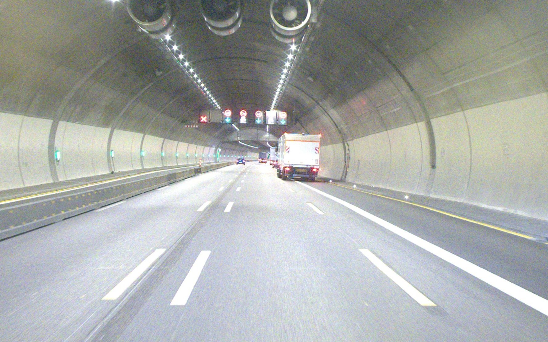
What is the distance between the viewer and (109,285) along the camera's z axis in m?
12.2

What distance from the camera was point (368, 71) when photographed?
50.5 m

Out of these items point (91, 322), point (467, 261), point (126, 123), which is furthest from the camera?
point (126, 123)

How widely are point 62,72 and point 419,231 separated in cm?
2637

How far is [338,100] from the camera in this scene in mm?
72773

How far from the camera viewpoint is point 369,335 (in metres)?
8.91

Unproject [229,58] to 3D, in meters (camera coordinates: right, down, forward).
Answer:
(-3.02, -7.66, 72.11)

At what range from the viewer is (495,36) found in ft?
86.9

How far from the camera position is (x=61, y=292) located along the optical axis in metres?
11.7

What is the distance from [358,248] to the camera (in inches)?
676

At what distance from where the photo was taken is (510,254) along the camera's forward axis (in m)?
16.6

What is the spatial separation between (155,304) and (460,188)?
27.2 metres

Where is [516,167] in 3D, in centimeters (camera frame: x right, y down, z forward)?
(670, -10, 2899)

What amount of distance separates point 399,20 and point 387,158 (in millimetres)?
25659

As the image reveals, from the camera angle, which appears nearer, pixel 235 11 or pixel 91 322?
pixel 91 322

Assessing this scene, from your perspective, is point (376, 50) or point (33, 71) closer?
point (33, 71)

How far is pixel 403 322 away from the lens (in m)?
9.69

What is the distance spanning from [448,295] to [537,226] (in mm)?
11156

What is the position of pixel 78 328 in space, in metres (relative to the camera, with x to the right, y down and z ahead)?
(-1.70, 1.36, 9.11)

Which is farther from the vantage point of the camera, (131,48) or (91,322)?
(131,48)

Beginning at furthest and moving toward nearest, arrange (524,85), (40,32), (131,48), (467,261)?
1. (131,48)
2. (40,32)
3. (524,85)
4. (467,261)

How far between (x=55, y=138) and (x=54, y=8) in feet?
50.2

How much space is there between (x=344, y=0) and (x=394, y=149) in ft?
64.6
